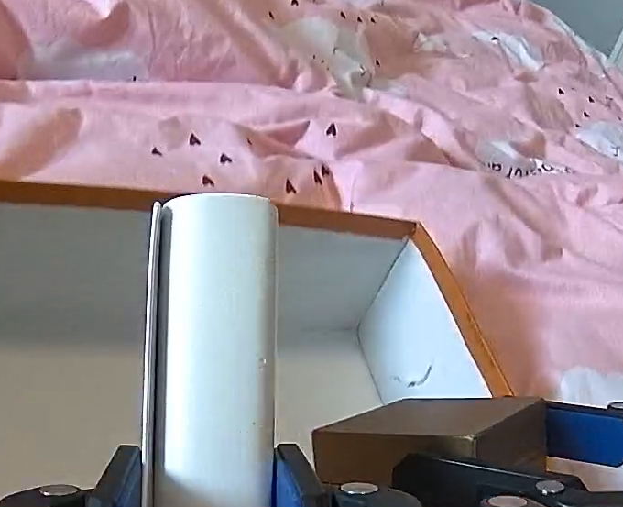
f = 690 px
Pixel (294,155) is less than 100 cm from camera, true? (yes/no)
Yes

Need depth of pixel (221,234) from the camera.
14.5 cm

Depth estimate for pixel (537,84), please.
112.1 cm

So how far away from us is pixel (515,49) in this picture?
126.8 cm

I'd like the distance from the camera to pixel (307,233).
45.0 cm

